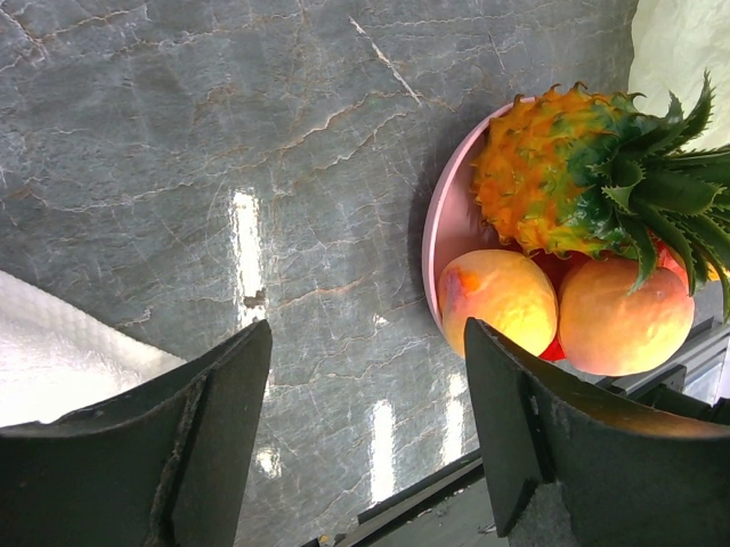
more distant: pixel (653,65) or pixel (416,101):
Pixel (653,65).
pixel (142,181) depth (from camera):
200 mm.
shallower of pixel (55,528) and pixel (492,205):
Pixel (55,528).
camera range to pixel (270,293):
251 mm.
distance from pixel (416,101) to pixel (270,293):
148 mm.
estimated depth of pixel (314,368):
279 mm.
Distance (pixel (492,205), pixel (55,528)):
261 mm.
